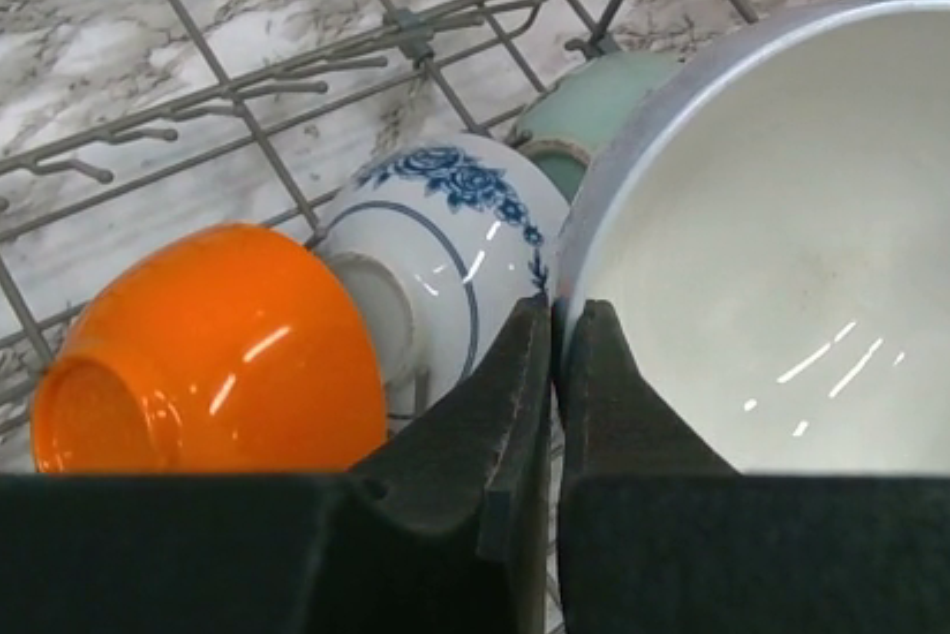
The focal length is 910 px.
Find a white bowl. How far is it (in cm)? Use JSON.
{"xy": [861, 236], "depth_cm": 19.1}
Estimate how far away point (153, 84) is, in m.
0.426
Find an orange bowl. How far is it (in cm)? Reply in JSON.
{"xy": [224, 358], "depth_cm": 25.4}
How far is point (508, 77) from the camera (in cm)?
50.0
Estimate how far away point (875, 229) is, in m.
0.190
